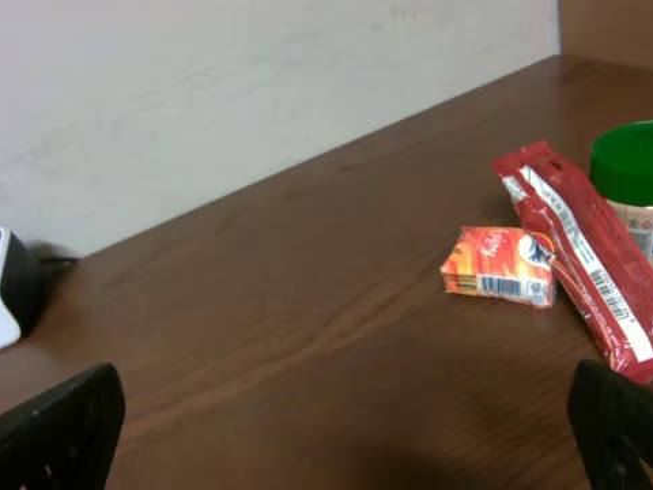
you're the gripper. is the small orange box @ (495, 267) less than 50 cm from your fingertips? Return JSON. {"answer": true}
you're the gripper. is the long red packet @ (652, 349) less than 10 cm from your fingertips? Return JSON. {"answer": false}
